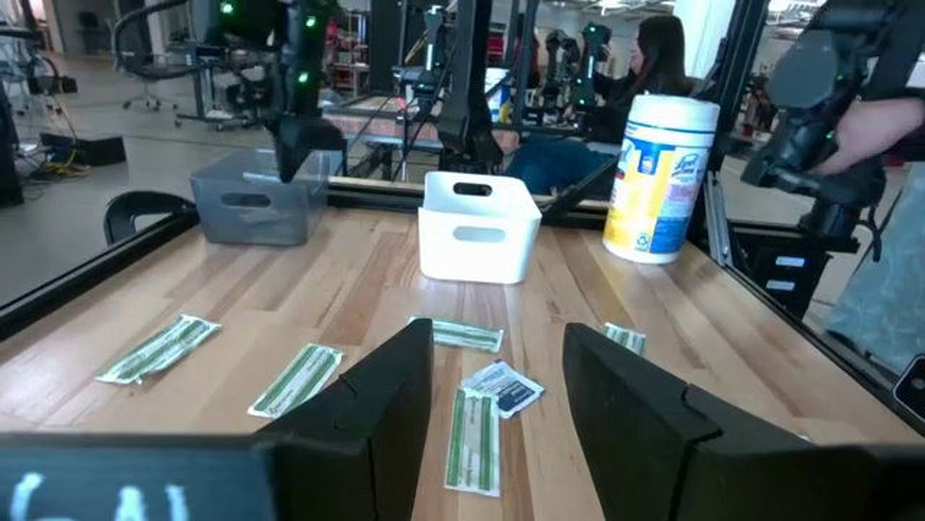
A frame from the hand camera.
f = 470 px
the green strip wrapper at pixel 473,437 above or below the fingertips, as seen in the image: below
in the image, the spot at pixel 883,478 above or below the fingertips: below
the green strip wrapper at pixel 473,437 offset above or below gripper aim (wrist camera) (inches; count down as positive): 6.5
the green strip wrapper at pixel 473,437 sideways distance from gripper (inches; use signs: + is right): -0.2
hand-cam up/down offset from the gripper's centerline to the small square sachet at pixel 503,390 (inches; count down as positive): 6.4
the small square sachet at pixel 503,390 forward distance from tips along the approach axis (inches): 8.6
